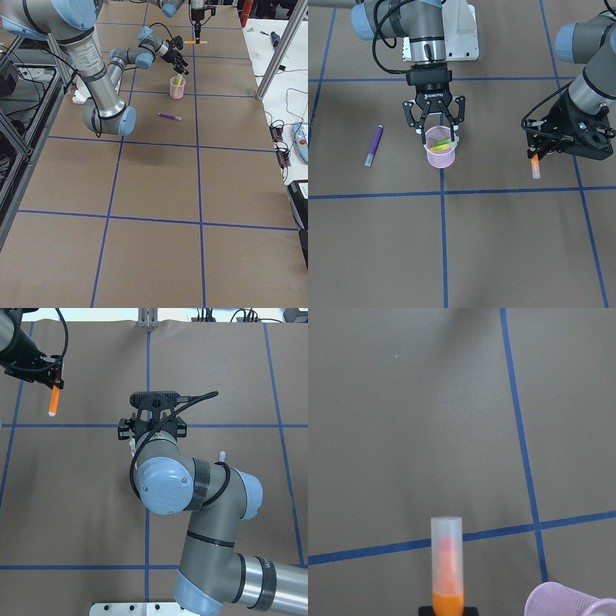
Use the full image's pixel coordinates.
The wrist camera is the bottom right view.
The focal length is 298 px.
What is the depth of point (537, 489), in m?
0.42
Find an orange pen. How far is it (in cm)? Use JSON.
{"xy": [447, 571], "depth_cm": 15.8}
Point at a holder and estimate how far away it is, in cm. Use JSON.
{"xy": [568, 606], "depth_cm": 33.6}
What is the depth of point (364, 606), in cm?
34.5
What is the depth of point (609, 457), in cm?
46.5
